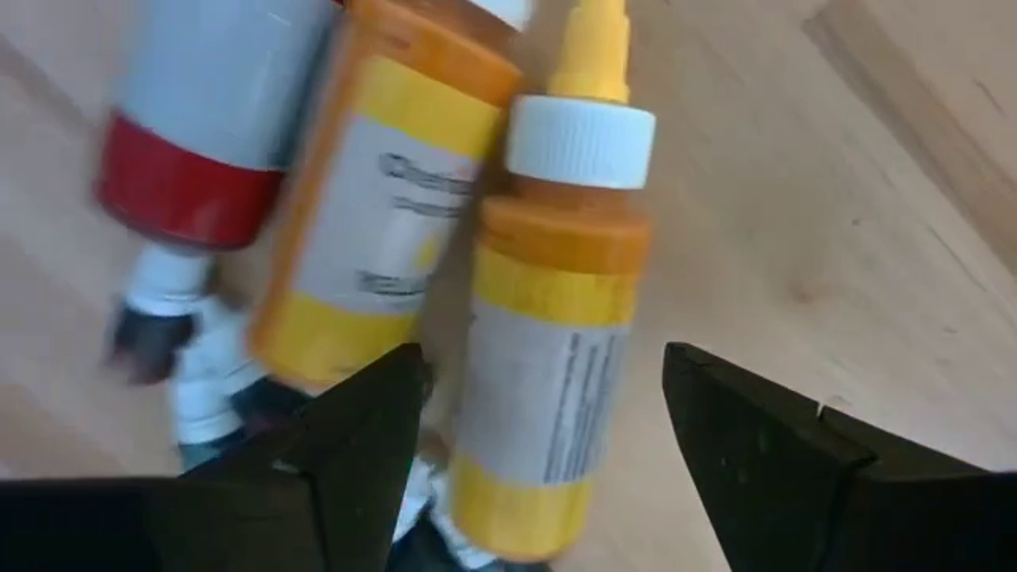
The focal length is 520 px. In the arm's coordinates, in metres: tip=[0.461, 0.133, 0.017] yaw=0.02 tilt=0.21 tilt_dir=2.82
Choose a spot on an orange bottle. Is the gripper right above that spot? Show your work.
Orange bottle: at (555, 358)
Where the gripper would land: (555, 369)
Gap right in the image: about 0.001 m
Gap up in the image: about 0.006 m
Image right, in the arm's axes = (cos(yaw), sin(yaw)) = (cos(0.02), sin(0.02)) = (1.000, 0.020)
Image up, in the arm's axes = (-sin(yaw), cos(yaw)) = (-0.020, 1.000)
Move = gap right * image right + gap up * image up = 0.001 * (1.000, 0.020) + 0.006 * (-0.020, 1.000) = (0.001, 0.006) m
Goal = tip + move = (0.461, 0.133) + (0.001, 0.006) = (0.462, 0.139) m
Length of the move = sqrt(0.001^2 + 0.006^2) = 0.006 m
Lined up (within 0.02 m)? 0.006 < 0.02, so yes
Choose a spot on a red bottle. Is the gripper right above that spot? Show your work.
Red bottle: at (208, 135)
Where the gripper would land: (555, 369)
Gap right in the image: about -0.066 m
Gap up in the image: about 0.047 m
Image right, in the arm's axes = (cos(yaw), sin(yaw)) = (cos(0.02), sin(0.02)) = (1.000, 0.020)
Image up, in the arm's axes = (-sin(yaw), cos(yaw)) = (-0.020, 1.000)
Move = gap right * image right + gap up * image up = -0.066 * (1.000, 0.020) + 0.047 * (-0.020, 1.000) = (-0.067, 0.046) m
Goal = tip + move = (0.461, 0.133) + (-0.067, 0.046) = (0.394, 0.179) m
Length of the move = sqrt((-0.067)^2 + 0.046^2) = 0.081 m
Lined up (within 0.02 m)? 0.081 >= 0.02, so no
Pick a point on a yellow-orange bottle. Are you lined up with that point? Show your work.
Yellow-orange bottle: at (382, 207)
Where the gripper would land: (555, 369)
Gap right in the image: about -0.031 m
Gap up in the image: about 0.035 m
Image right, in the arm's axes = (cos(yaw), sin(yaw)) = (cos(0.02), sin(0.02)) = (1.000, 0.020)
Image up, in the arm's axes = (-sin(yaw), cos(yaw)) = (-0.020, 1.000)
Move = gap right * image right + gap up * image up = -0.031 * (1.000, 0.020) + 0.035 * (-0.020, 1.000) = (-0.032, 0.034) m
Goal = tip + move = (0.461, 0.133) + (-0.032, 0.034) = (0.429, 0.167) m
Length of the move = sqrt((-0.032)^2 + 0.034^2) = 0.047 m
Lined up (within 0.02 m)? 0.047 >= 0.02, so no
